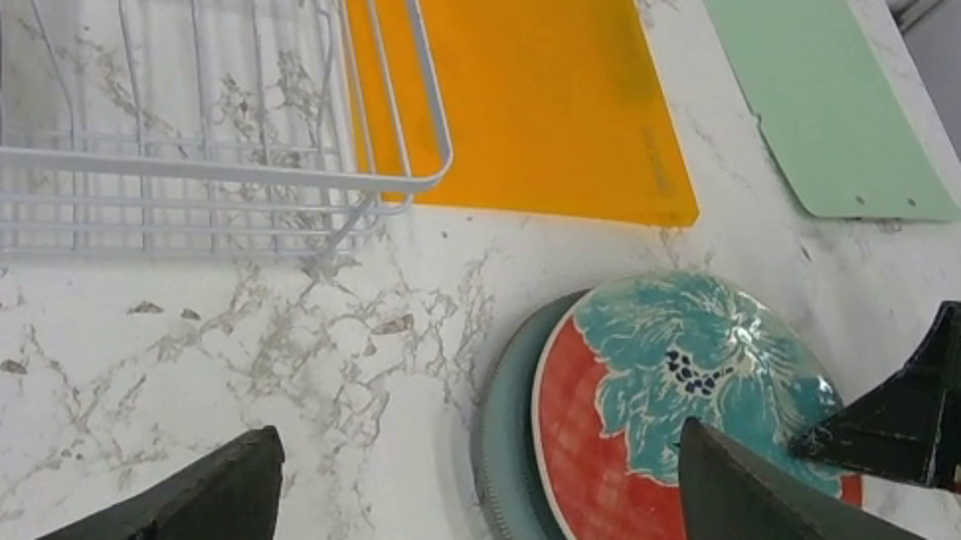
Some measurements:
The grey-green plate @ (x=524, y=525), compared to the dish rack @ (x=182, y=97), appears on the right side in the image.
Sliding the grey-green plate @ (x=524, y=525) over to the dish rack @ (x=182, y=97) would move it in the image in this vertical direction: up.
